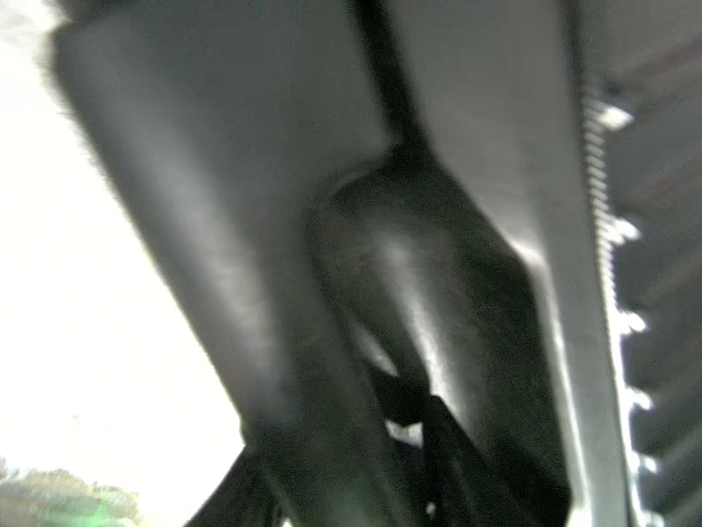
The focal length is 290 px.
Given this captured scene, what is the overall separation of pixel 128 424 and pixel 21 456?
0.200 feet

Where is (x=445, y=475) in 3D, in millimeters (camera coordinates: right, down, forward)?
(23, 48, 73)

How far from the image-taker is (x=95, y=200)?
19.8cm

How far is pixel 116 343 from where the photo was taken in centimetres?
21.4

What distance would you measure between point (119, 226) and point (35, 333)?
82 millimetres

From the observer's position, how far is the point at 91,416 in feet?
0.711

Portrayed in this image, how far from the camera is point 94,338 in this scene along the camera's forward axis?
210 mm

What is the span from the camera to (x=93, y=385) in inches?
8.43

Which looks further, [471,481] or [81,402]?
[81,402]

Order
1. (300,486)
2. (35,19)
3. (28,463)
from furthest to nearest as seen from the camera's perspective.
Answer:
(28,463)
(35,19)
(300,486)

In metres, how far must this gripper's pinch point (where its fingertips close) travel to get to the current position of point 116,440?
0.226

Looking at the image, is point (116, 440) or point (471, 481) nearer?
point (471, 481)

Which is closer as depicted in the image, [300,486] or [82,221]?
[300,486]

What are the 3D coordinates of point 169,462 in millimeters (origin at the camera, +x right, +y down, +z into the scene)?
(-138, 142, 236)

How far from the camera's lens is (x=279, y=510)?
0.063 metres

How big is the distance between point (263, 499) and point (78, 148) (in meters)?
0.230

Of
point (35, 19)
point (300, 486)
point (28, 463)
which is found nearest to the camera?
point (300, 486)

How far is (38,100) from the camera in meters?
0.182

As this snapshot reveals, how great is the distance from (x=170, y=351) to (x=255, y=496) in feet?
0.646

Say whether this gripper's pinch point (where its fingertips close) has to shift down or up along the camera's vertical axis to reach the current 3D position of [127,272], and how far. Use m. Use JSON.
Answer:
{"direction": "up", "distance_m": 0.042}

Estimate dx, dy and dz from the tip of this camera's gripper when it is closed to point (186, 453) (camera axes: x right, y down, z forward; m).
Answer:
(-0.131, 0.090, 0.141)

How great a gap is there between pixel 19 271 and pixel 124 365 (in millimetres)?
82

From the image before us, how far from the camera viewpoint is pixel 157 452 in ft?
0.763

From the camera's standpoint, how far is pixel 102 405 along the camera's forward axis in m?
0.217

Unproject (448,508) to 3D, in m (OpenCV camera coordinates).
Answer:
(0.022, 0.052, 0.067)

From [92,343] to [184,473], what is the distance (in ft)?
0.380

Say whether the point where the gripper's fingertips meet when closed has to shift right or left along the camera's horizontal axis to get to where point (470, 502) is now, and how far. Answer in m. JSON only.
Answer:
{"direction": "right", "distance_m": 0.020}
